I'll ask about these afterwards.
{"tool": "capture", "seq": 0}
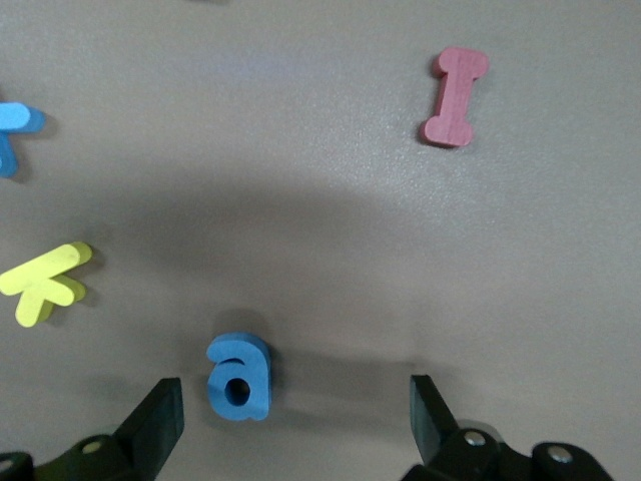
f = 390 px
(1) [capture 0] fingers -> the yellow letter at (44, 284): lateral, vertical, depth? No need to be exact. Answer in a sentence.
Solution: Move 9 cm to the left, 5 cm up and 2 cm back.
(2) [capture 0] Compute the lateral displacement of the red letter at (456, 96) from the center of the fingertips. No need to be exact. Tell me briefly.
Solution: Probably 6 cm to the right.
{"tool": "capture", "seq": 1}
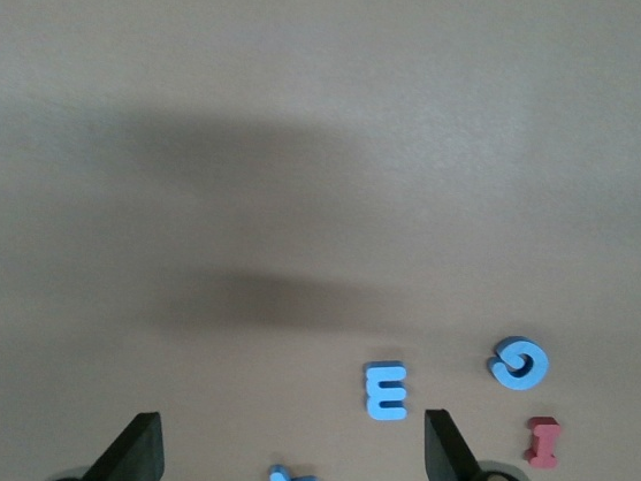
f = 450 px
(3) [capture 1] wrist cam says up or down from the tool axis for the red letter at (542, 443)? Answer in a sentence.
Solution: I'd say down.
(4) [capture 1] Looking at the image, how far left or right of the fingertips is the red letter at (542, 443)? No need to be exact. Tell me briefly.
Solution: 15 cm to the right.
